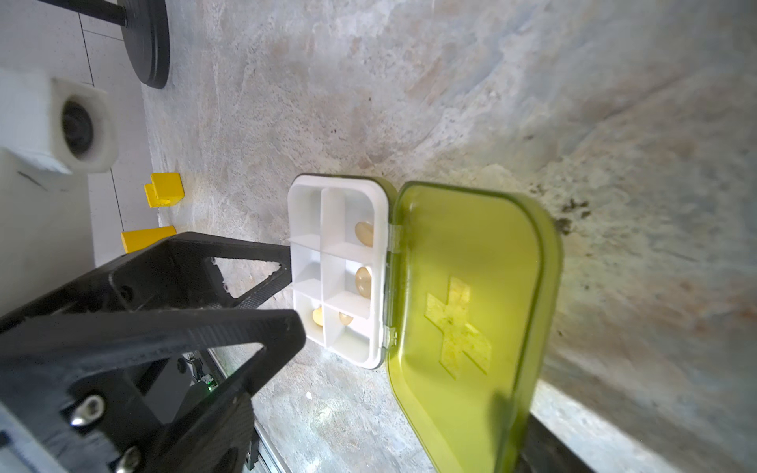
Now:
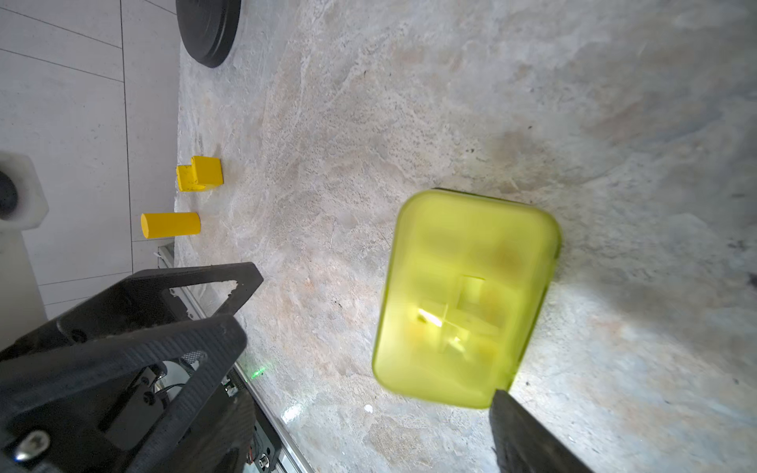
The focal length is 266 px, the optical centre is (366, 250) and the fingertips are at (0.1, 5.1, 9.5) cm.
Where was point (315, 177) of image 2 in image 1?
[239, 177]
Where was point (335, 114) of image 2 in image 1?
[242, 114]
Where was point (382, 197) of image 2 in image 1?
[284, 189]
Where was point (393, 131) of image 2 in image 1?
[281, 123]
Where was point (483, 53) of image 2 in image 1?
[327, 33]
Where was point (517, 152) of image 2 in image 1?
[365, 126]
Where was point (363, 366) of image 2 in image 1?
[299, 355]
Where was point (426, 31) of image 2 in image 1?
[286, 21]
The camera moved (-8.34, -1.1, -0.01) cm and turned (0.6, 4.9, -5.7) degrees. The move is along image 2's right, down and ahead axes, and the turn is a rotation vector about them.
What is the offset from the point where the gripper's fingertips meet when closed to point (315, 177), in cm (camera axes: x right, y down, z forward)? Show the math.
In image 1: (239, 177)
Lens distortion: small
With the camera's turn undone = (239, 177) rotated by (-0.6, -4.9, 5.7) degrees = (219, 163)
Shift in x = 219 - 315 = -96 px
Pixels from centre = 219 - 366 = -147 px
Depth = (focal length × move right - pixels from centre × move ahead) / shift = (266 × (-8.34) - (-147) × (-0.01)) / (-96) = (-2218.44 - 1.47) / (-96) = -2219.91 / (-96) = 23.1 cm
Right of the camera ≈ -4.4 cm
Down from the camera ≈ -5.9 cm
From the fingertips = (right, down, depth) - fingertips = (-4.4, -5.9, 23.1) - (0.1, 5.1, 9.5) = (-4.5, -11.0, 13.6) cm
If I closed now, would that point be between the fingertips? no
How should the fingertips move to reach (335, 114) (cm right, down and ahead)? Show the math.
In image 1: (242, 114)
Lens distortion: small
With the camera's turn undone = (242, 114) rotated by (-0.6, -4.9, 5.7) degrees = (229, 99)
Shift in x = 229 - 335 = -106 px
Pixels from centre = 229 - 366 = -137 px
Depth = (focal length × move right - pixels from centre × move ahead) / shift = (266 × (-8.34) - (-137) × (-0.01)) / (-106) = (-2218.44 - 1.37) / (-106) = -2219.81 / (-106) = 20.9 cm
Right of the camera ≈ -2.4 cm
Down from the camera ≈ -10.0 cm
From the fingertips = (right, down, depth) - fingertips = (-2.4, -10.0, 20.9) - (0.1, 5.1, 9.5) = (-2.5, -15.1, 11.4) cm
If I closed now, would that point be between the fingertips? no
